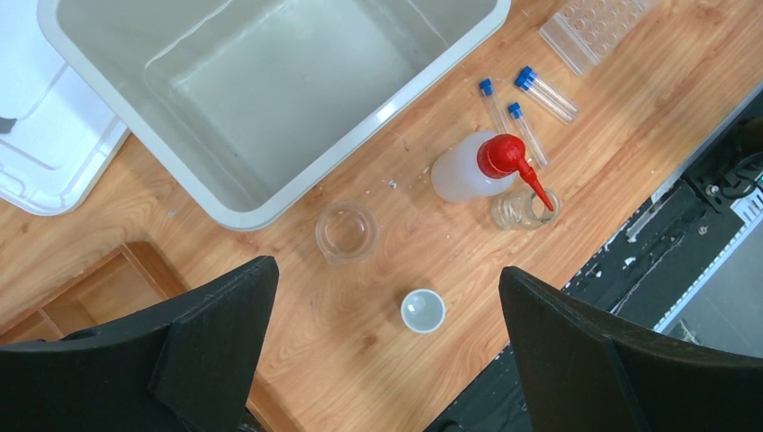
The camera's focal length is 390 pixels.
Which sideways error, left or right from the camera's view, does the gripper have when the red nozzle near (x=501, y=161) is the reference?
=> left
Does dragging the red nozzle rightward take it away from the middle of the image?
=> yes
